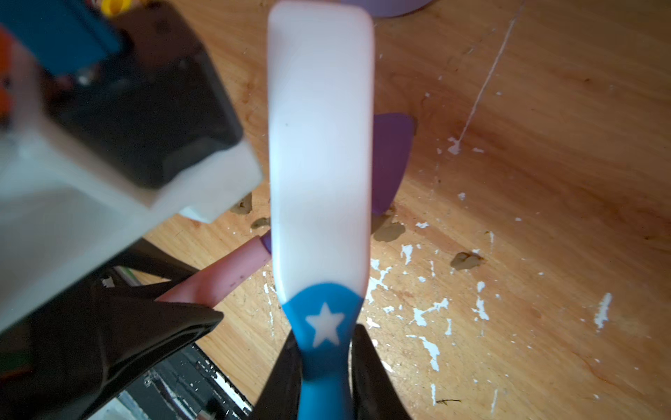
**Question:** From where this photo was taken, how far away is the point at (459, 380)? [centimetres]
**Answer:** 22.1 centimetres

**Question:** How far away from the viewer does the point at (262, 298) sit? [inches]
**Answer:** 10.9 inches

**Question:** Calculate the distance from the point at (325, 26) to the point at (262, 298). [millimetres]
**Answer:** 270 millimetres

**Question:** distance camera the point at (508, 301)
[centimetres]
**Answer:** 21.4 centimetres

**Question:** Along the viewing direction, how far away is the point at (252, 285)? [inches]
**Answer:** 11.1 inches

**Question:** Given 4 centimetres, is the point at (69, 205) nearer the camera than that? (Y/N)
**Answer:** N

